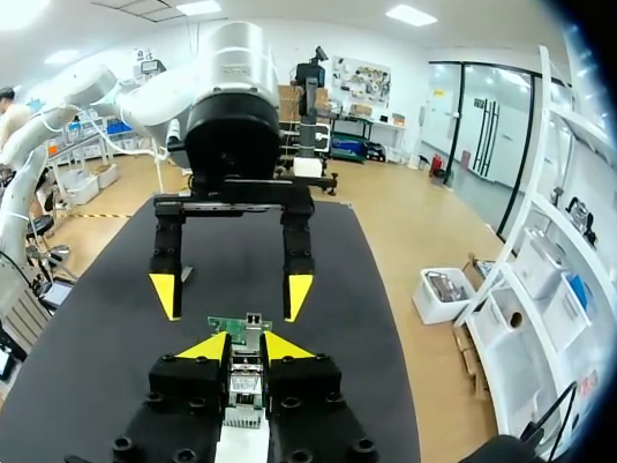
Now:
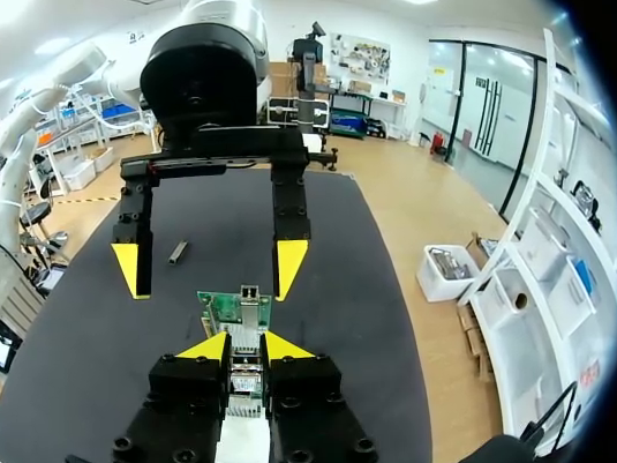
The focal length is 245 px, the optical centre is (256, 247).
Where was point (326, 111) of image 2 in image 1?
[327, 135]
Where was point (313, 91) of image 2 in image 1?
[314, 116]
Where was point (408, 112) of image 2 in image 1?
[408, 135]
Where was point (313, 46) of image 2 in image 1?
[315, 71]
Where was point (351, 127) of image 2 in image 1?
[351, 151]
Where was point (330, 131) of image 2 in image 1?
[331, 155]
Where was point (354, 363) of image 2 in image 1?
[350, 380]
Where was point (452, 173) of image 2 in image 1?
[450, 195]
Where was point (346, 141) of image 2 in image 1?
[346, 165]
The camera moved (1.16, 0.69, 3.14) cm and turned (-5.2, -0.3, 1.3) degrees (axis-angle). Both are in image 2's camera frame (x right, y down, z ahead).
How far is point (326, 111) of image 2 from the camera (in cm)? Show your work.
Same point in image 1: (327, 135)
Lens distortion: too large to triangulate
Estimated depth ≈ 305.5 cm
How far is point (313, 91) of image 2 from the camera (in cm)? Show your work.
Same point in image 1: (314, 116)
Lens distortion: too large to triangulate
Estimated depth ≈ 200.5 cm
